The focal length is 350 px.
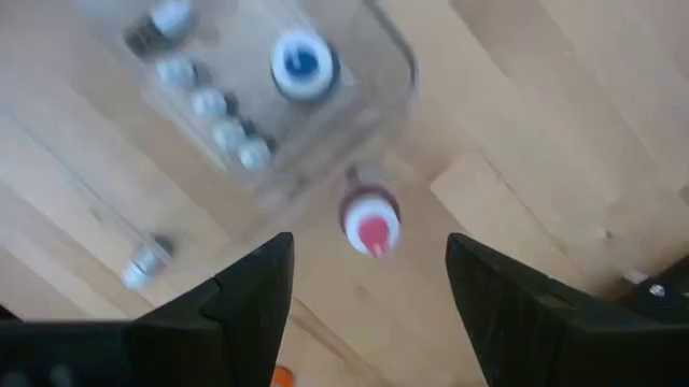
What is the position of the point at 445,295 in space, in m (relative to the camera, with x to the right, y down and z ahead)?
(0.085, 0.085, 0.291)

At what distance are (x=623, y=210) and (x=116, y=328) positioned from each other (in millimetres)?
331

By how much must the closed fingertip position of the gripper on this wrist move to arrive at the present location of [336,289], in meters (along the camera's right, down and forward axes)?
(-0.016, 0.061, 0.180)

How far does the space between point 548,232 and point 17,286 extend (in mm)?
435

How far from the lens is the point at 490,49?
23.4 cm

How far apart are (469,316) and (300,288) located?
0.214 meters

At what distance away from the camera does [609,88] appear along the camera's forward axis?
9.37 inches

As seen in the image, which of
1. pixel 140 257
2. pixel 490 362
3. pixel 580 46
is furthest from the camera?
pixel 140 257

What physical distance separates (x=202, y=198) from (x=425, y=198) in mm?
173

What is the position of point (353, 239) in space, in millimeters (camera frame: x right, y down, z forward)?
(5, 23, 177)

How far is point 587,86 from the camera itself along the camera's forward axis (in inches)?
9.35

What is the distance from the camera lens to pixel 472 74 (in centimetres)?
23.7

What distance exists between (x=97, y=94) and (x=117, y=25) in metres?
0.051

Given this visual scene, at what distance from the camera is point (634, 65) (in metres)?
0.234

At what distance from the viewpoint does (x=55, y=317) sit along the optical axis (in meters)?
0.296

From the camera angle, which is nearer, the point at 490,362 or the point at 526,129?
the point at 490,362

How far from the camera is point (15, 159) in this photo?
0.864ft

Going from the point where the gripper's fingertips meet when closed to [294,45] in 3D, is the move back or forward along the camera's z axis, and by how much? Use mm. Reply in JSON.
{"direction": "forward", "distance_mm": 42}

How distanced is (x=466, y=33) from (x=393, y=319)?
0.228m

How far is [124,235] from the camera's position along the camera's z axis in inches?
10.95

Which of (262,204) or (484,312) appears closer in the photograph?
(484,312)

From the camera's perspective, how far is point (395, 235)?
175 millimetres

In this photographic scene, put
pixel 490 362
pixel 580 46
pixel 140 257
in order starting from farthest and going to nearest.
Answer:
1. pixel 140 257
2. pixel 580 46
3. pixel 490 362

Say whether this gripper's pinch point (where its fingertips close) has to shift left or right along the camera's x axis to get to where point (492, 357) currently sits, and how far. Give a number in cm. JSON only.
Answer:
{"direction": "right", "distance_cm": 2.5}

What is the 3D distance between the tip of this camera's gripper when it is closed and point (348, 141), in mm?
161

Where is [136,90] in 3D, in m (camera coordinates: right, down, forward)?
(-0.150, -0.074, 0.251)

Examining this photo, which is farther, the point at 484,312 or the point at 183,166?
the point at 183,166
